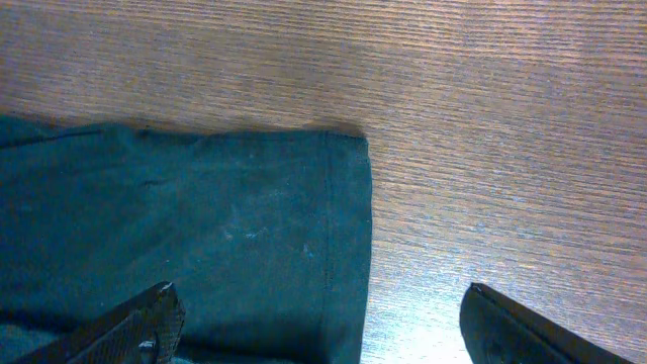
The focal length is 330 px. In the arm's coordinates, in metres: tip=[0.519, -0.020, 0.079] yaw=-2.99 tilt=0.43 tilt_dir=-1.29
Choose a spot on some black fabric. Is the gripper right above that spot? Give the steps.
Black fabric: pixel (227, 213)
Spot straight below the gripper: (330, 244)
Gap right in the picture: about -0.057 m
Gap up in the picture: about 0.017 m
Picture right, in the arm's axes = (cos(yaw), sin(yaw)) = (cos(-2.99), sin(-2.99)) = (-0.989, -0.151)
Picture up, in the arm's axes = (-sin(yaw), cos(yaw)) = (0.151, -0.989)
Move = gap right * picture right + gap up * picture up = -0.057 * (-0.989, -0.151) + 0.017 * (0.151, -0.989) = (0.059, -0.008) m
Target = tip + move = (0.519, -0.020) + (0.059, -0.008) = (0.578, -0.028) m
Distance to move = sqrt(0.059^2 + (-0.008)^2) = 0.060 m
Lined up (within 0.02 m)? 0.060 >= 0.02, so no
